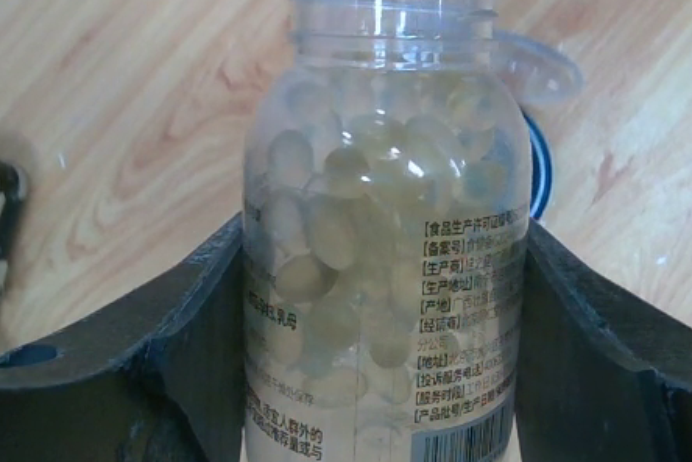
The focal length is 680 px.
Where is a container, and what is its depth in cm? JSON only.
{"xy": [387, 166], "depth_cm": 9.5}
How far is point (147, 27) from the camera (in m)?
0.34
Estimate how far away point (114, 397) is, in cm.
6.3
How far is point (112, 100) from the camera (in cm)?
33.9
